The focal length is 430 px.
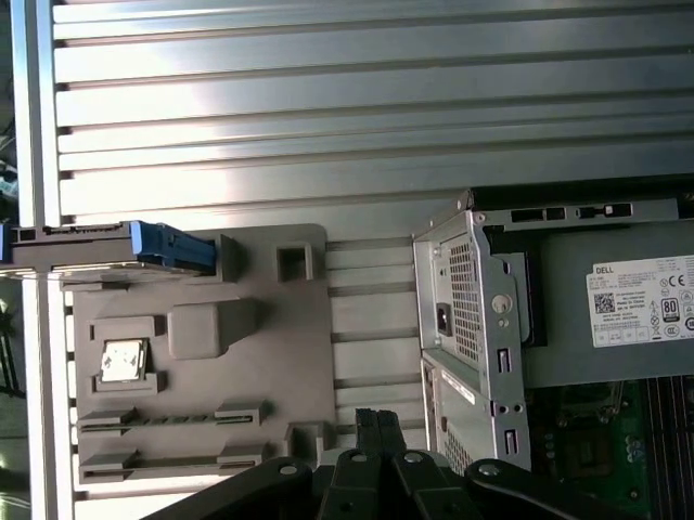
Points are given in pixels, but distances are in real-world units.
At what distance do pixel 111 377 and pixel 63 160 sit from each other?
0.643 ft

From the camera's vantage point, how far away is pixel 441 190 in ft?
1.248

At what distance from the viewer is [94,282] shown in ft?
1.072

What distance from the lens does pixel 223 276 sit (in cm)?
33.3

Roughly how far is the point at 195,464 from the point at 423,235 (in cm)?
26.6

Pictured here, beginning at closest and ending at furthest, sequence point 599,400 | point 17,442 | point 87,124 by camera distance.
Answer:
1. point 599,400
2. point 87,124
3. point 17,442

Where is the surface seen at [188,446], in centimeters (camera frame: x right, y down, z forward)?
(-13.5, 15.4, 36.2)

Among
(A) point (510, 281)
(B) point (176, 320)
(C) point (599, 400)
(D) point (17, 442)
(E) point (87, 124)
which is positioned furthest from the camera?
(D) point (17, 442)

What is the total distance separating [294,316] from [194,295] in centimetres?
8.7

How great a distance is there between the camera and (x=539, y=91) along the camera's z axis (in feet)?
1.266

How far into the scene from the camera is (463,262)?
10.99 inches

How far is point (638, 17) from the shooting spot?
39.0cm

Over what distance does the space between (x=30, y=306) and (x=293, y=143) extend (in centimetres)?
27.1

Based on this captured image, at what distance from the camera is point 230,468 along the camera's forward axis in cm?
34.0

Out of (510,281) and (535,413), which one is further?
(535,413)

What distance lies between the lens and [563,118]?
38.5 centimetres

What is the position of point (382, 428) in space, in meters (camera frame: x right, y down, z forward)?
(0.011, 0.053, 0.138)

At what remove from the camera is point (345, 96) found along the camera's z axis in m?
0.383

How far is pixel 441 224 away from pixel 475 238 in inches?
2.51

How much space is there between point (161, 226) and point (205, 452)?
8.91 inches

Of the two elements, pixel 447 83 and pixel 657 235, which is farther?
pixel 447 83

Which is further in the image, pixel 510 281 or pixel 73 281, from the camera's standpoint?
pixel 73 281

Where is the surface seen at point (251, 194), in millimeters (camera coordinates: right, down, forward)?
(-85, -63, 378)
